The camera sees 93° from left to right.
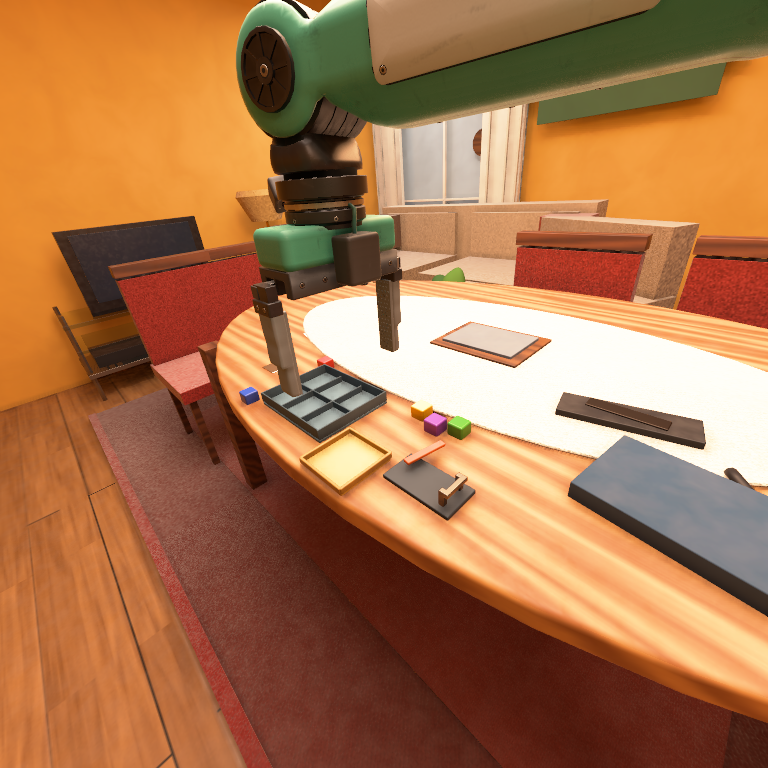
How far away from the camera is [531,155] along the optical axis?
2883 millimetres

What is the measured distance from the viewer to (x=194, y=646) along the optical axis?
41.14 inches

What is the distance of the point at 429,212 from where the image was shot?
3.16 meters

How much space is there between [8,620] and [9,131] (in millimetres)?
2640

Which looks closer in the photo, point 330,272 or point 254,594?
point 330,272

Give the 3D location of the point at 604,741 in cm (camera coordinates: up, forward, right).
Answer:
(-80.2, 80.8, 49.5)

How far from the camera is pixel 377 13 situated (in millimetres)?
181

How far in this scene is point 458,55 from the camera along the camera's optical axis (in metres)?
0.18

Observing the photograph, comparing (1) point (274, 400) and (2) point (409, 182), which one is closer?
(1) point (274, 400)

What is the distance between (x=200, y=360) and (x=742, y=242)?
6.995 ft

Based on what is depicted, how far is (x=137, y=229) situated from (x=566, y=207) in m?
2.88

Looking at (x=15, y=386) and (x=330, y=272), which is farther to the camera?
(x=15, y=386)

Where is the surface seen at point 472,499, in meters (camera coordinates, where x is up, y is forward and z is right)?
(-0.171, 0.532, 0.131)

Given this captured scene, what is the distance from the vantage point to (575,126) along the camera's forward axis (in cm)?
260.7

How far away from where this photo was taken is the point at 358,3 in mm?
185

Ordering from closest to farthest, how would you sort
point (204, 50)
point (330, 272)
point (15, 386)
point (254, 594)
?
point (330, 272)
point (254, 594)
point (15, 386)
point (204, 50)

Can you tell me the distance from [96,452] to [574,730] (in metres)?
2.34

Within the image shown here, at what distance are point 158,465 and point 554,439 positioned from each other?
6.096 feet

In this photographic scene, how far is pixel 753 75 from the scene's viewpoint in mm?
1963

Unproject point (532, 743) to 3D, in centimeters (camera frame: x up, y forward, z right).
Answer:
(-81.3, 81.5, 33.6)

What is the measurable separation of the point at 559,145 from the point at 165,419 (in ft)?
11.04

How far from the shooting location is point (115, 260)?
2.40 m

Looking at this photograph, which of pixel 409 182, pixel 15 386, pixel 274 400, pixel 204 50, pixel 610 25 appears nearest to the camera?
pixel 610 25
